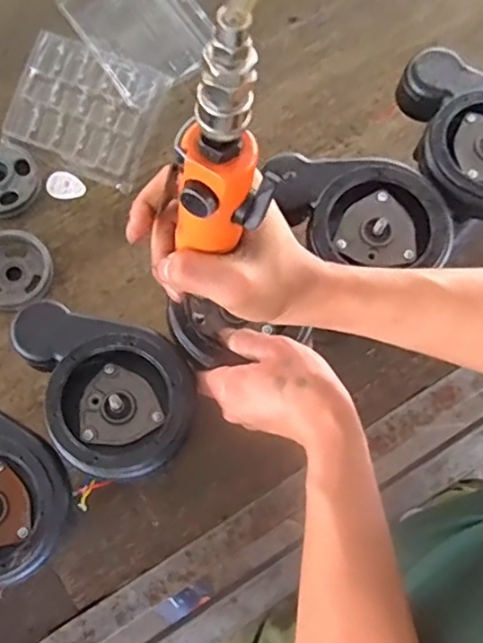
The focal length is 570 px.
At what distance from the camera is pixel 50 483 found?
0.424 m

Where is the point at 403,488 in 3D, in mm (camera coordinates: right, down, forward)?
(171, 180, 610)

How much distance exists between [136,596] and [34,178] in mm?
494

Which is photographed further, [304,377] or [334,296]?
[304,377]

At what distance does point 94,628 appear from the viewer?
20.93 inches

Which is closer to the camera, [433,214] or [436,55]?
[433,214]

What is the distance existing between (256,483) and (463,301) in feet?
1.084

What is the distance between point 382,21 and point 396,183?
1.387 ft

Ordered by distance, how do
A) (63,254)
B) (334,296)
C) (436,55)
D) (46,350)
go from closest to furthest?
(334,296), (46,350), (436,55), (63,254)

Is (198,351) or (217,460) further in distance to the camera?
(217,460)

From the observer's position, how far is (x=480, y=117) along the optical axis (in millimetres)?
558

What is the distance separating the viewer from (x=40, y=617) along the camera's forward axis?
0.520 meters

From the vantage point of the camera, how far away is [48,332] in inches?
17.92

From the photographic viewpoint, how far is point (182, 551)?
0.564m

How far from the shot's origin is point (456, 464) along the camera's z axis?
2.039 feet

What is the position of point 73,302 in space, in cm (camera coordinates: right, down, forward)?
(-19.7, -2.0, 65.7)

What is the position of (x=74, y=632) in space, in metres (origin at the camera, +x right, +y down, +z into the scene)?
(-0.168, 0.315, 0.528)

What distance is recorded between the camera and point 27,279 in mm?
638

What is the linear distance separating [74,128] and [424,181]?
15.92 inches

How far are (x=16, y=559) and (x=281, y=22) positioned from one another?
72.8cm

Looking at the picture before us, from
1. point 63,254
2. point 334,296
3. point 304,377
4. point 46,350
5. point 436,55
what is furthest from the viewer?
point 63,254

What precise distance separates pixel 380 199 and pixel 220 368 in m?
0.204

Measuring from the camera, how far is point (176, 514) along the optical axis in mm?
580
